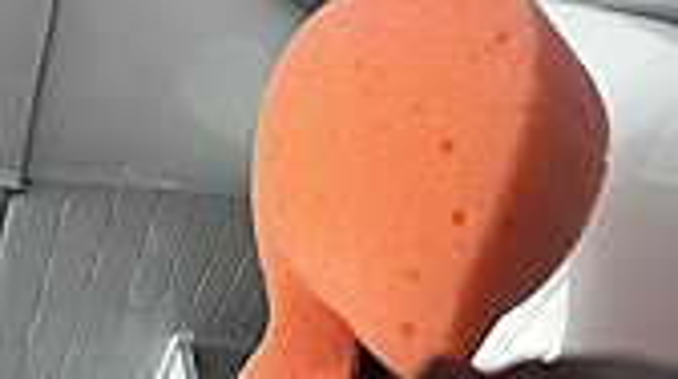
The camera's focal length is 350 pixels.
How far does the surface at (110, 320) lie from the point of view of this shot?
81.1 centimetres.
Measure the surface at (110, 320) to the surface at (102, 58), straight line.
62.7 centimetres.
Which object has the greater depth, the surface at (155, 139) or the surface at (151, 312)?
The surface at (151, 312).
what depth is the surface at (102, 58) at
45.4 centimetres.
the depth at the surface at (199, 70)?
50.4 centimetres.
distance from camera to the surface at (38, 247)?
68.0 centimetres.
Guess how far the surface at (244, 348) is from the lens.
98.7 centimetres.
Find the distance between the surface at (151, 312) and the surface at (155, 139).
51.9 centimetres.
